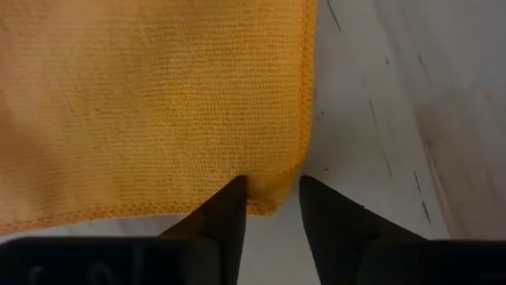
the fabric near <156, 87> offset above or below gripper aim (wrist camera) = up 42mm
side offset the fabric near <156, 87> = left 48mm
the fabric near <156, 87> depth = 99mm
